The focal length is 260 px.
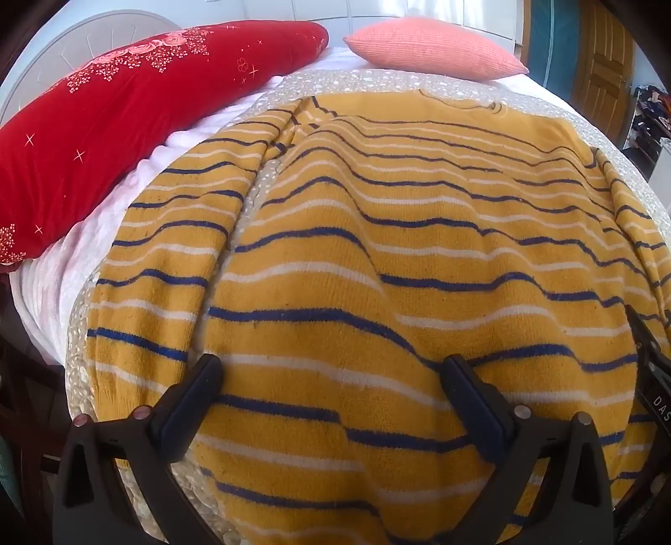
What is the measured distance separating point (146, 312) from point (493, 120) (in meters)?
0.383

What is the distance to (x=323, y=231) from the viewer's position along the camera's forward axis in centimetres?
11.1

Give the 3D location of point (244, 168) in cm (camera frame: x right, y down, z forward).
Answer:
(-7.3, -9.3, 19.1)

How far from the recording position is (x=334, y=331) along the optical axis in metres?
0.087

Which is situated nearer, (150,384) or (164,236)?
(150,384)

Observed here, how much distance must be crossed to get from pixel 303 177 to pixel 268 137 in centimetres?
10.9

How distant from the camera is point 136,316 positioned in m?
0.106

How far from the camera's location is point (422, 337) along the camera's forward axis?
0.333 feet

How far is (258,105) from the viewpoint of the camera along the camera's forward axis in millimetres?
328

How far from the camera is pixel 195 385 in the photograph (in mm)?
78

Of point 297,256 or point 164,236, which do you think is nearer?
point 297,256

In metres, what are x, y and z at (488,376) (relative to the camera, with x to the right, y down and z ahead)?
(0.063, 0.039, 0.085)

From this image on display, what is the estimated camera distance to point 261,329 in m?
0.103

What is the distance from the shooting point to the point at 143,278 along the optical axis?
0.391 ft

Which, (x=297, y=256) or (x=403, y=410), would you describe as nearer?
(x=403, y=410)

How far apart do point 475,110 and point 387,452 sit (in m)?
0.364

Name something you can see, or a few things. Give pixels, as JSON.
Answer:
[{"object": "small mustard-yellow knit sweater", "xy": [377, 260]}, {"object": "long red pillow", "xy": [126, 126]}, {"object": "pink cushion", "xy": [432, 48]}]

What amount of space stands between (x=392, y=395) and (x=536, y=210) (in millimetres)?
167
